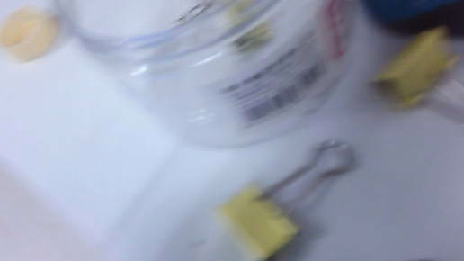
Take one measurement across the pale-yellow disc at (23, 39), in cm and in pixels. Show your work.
True size ~ 3.4 cm
Edge pixels: (10, 54), (47, 13)
Apparent size = sqrt((47 - 10)**2 + (54 - 13)**2) = 55 px
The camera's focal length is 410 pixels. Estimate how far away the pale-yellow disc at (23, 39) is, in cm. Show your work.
Depth = focal length * true size / apparent size = 410 * 3.4 / 55 = 25.3 cm
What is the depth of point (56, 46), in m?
0.243
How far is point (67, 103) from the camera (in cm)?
22.0
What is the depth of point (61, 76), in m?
0.232
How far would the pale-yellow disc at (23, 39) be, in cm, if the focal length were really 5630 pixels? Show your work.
Depth = focal length * true size / apparent size = 5630 * 3.4 / 55 = 348.0 cm
